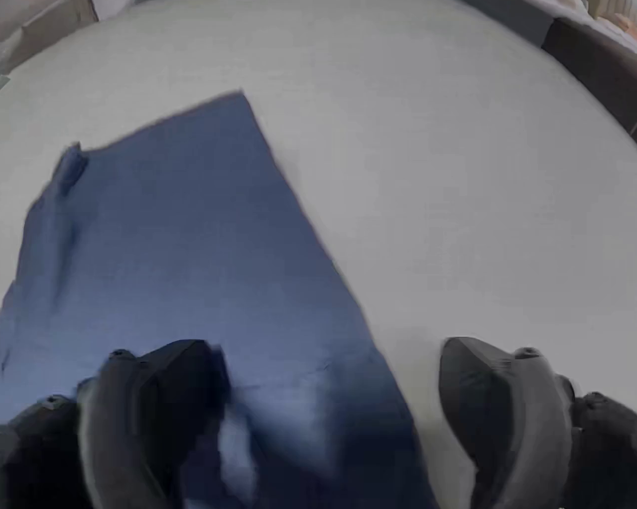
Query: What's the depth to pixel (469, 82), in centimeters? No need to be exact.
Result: 21 cm
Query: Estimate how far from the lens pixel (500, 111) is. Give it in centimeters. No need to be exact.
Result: 19 cm
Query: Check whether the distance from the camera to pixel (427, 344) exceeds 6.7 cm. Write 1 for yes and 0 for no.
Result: 1
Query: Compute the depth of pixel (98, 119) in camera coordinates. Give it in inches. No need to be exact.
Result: 8 in
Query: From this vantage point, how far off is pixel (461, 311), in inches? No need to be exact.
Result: 5 in
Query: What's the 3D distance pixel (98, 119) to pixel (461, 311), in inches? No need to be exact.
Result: 13 in
